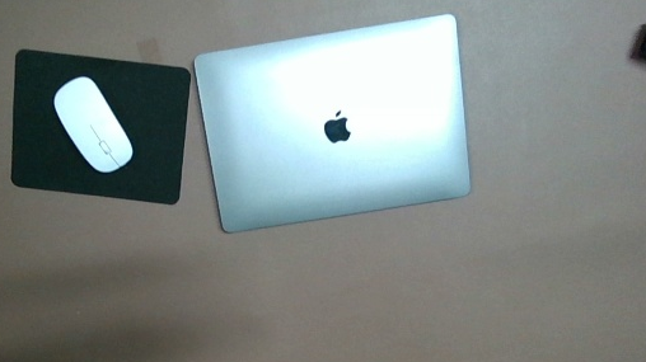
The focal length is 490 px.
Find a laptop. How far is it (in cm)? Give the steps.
Position in the image: (342, 123)
Opposite edges: (208, 144), (461, 104)
Apparent size = sqrt((461 - 208)^2 + (144 - 104)^2) = 256 px
True size ≈ 30.1 cm
Distance from the camera = focal length * true size / apparent size = 490 * 30.1 / 256 = 57.6 cm
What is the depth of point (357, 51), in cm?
56.5
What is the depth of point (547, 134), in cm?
58.3
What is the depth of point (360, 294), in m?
0.62
